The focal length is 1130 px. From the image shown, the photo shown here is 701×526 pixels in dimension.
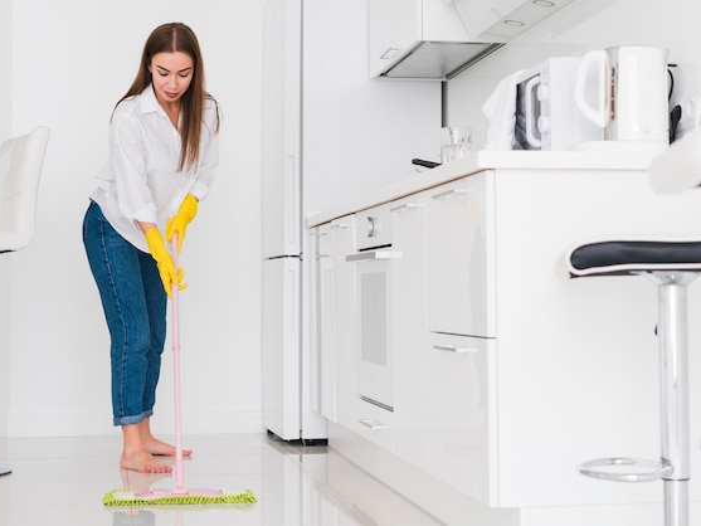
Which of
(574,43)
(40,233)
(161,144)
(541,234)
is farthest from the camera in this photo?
(40,233)

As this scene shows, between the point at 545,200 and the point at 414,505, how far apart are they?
1.07 metres

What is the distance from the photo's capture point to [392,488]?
3188mm

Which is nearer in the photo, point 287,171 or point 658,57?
point 658,57

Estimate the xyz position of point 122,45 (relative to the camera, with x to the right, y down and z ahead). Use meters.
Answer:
(-0.96, -0.91, 4.76)

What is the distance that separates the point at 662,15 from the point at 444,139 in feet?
2.55

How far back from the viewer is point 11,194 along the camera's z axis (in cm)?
366

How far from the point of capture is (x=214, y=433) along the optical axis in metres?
4.72

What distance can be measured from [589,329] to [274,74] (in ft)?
8.40

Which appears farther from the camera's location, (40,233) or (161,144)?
(40,233)

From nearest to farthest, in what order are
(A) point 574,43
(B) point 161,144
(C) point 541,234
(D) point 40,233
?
(C) point 541,234 < (A) point 574,43 < (B) point 161,144 < (D) point 40,233

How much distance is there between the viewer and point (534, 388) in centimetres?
218

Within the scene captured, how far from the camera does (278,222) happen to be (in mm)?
4331

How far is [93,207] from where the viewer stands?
3.77m

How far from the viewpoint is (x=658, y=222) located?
2.23m

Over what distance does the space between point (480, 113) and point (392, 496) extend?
151cm

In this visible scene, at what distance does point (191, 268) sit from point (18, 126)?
3.01 ft

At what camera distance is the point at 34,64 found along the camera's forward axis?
4.69 meters

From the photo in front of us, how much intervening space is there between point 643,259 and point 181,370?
10.7 feet

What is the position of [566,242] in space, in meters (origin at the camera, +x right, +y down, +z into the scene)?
(0.42, -0.04, 2.21)

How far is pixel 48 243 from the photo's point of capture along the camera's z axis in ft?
15.3

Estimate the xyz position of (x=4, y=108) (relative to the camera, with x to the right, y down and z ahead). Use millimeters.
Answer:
(-1398, -623, 4588)

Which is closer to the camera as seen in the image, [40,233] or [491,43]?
[491,43]
